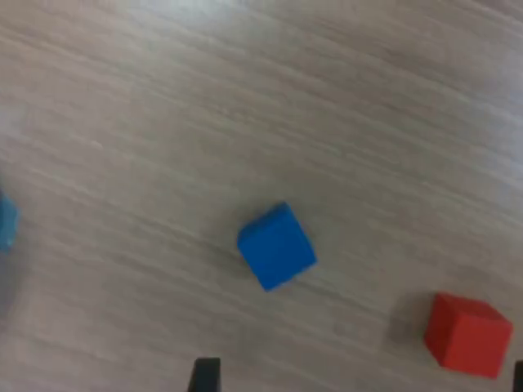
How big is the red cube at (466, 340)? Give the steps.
Actual size ≈ 3.4 cm
Edges: (458, 370), (477, 301)
Size in pixels = √((477 - 458)² + (370 - 301)²) = 72 px
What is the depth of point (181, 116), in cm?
22.4
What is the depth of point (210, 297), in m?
0.238
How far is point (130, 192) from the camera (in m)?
0.230
